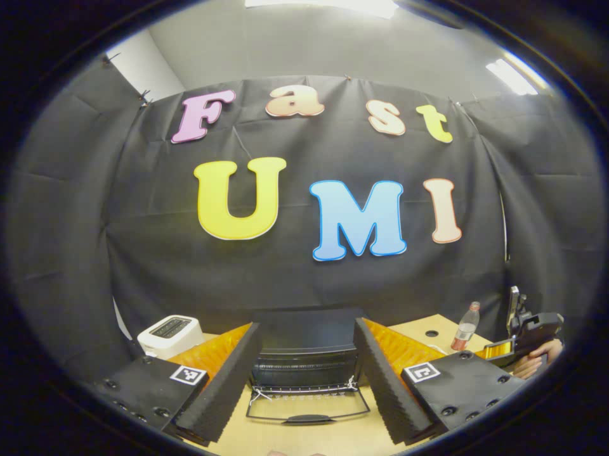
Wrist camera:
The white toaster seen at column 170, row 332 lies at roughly 16.6 in from the camera.
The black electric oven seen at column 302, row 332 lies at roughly 17.4 in from the camera.
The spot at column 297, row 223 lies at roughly 27.9 in from the camera.
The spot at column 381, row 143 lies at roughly 29.5 in from the camera.
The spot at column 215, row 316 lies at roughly 26.7 in from the camera.
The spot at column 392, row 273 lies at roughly 28.3 in from the camera.
